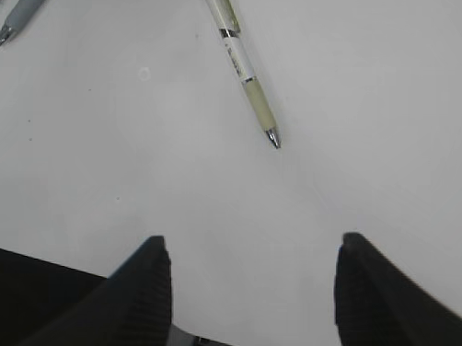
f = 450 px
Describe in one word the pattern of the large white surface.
Plain
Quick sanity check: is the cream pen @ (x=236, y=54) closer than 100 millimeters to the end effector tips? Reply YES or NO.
NO
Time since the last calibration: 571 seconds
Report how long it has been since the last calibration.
571 seconds
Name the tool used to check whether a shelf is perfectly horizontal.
A spirit level
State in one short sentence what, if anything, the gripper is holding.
The gripper is not holding anything.
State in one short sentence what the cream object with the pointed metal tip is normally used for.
It is normally used for writing.
